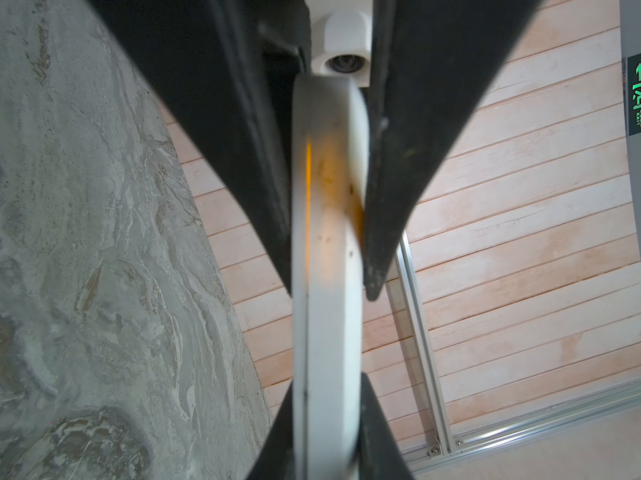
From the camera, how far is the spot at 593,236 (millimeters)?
approximately 622 millimeters

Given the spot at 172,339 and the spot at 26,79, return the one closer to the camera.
the spot at 26,79

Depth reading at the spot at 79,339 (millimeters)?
approximately 235 millimeters

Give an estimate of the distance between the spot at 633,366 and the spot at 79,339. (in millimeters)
approximately 1107 millimeters

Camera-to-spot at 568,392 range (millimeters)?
approximately 671 millimeters

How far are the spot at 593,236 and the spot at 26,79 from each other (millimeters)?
approximately 1002 millimeters

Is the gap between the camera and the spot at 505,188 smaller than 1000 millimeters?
yes

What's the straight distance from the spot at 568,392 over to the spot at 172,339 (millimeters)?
approximately 910 millimeters

